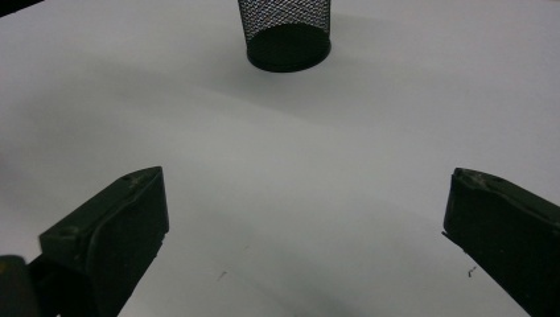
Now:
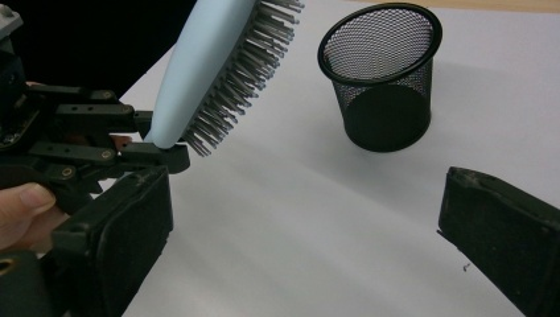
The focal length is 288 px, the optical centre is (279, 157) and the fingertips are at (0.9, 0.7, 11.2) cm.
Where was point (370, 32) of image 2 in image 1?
out of view
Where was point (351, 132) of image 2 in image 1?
[253, 52]
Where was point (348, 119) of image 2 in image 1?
[251, 40]
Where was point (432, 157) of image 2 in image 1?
[337, 80]
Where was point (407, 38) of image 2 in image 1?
out of view
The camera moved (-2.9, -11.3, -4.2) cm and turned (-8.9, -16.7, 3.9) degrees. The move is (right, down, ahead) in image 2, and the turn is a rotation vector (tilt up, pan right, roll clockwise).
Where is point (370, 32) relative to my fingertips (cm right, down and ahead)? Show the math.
In image 1: out of view, so can't triangulate
Estimated depth ≈ 25.5 cm
Right of the camera = (x − centre x) × depth ÷ focal length = (370 − 279) × 25.5 ÷ 288 = 8.1 cm
Down from the camera = (y − centre y) × depth ÷ focal length = (32 − 157) × 25.5 ÷ 288 = -11.1 cm
Offset = (right, down, depth) − fingertips = (8.1, -11.1, 25.5) − (0.9, 0.7, 11.2) = (7.2, -11.8, 14.3) cm
If I closed now, would that point be between the fingertips? no
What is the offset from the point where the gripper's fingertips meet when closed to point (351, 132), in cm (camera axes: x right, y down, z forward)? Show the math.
In image 1: (253, 52)
Lens distortion: small
Without the rotation = (253, 52) rotated by (8.9, 16.7, -3.9) degrees = (330, -5)
Shift in y = -5 − 132 = -137 px
Pixels from centre = -5 − 157 = -162 px
Depth = (focal length × move down − pixels from centre × move ahead) ÷ shift = (288 × (-11.3) − (-162) × (-4.2)) ÷ (-137) = (-3254.4 − 680.4) ÷ (-137) = -3934.8 ÷ (-137) = 28.7 cm
Right of the camera = (x − centre x) × depth ÷ focal length = (351 − 279) × 28.7 ÷ 288 = 7.2 cm
Down from the camera = (y − centre y) × depth ÷ focal length = (132 − 157) × 28.7 ÷ 288 = -2.5 cm
Offset = (right, down, depth) − fingertips = (7.2, -2.5, 28.7) − (0.9, 0.7, 11.2) = (6.3, -3.2, 17.5) cm
If I closed now, would that point be between the fingertips? no
